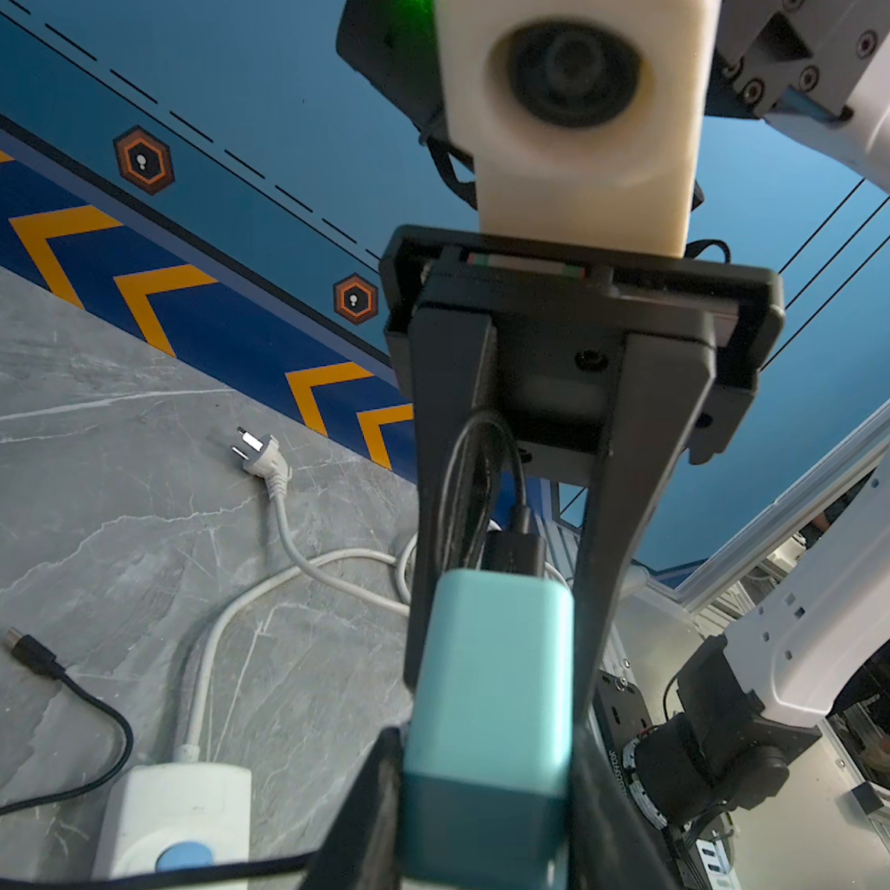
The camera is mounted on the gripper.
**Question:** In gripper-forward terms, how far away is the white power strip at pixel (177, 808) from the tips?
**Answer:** The white power strip at pixel (177, 808) is 6.9 cm ahead.

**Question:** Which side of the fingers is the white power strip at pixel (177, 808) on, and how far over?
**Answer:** 12.7 cm left, roughly.

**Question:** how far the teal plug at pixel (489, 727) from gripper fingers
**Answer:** It's 1.5 cm.

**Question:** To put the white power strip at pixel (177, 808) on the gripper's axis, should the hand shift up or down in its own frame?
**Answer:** In the tool frame, the vertical direction toward the white power strip at pixel (177, 808) is down.

